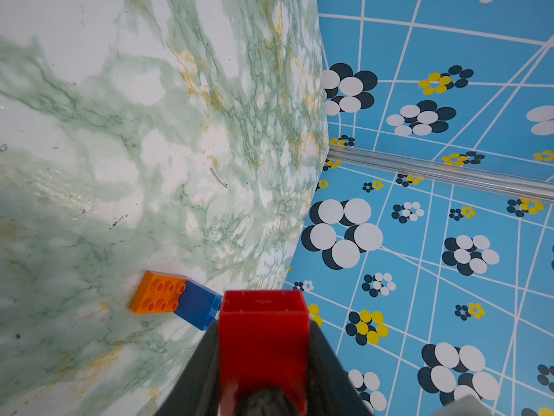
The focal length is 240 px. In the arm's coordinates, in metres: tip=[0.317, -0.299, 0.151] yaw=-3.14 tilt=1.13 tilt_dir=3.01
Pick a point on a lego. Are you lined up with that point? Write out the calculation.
Lego: pixel (199, 301)
Spot straight below the gripper: (62, 233)
Error right in the picture ≈ 0.058 m
Error up in the picture ≈ -0.116 m
Picture right, in the arm's axes = (cos(yaw), sin(yaw)) = (cos(-3.14), sin(-3.14)) = (-1.000, -0.002)
Picture up, in the arm's axes = (-sin(yaw), cos(yaw)) = (0.002, -1.000)
Move = error right × picture right + error up × picture up = 0.058 × (-1.000, -0.002) + (-0.116) × (0.002, -1.000) = (-0.058, 0.116) m
Goal = tip + move = (0.317, -0.299) + (-0.058, 0.116) = (0.259, -0.183) m
Distance to move = √((-0.058)² + 0.116²) = 0.130 m
Lined up (within 0.02 m)? 0.130 ≥ 0.02, so no
